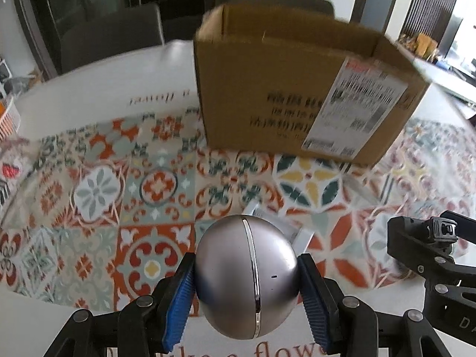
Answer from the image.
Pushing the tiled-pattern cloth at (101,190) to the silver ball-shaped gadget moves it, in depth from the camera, closer
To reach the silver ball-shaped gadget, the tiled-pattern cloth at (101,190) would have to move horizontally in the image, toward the right.
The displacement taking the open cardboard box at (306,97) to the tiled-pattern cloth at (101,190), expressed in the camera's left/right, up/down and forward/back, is 25 cm to the left, 9 cm down and 6 cm forward.
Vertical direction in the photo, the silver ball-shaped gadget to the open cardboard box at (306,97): up.
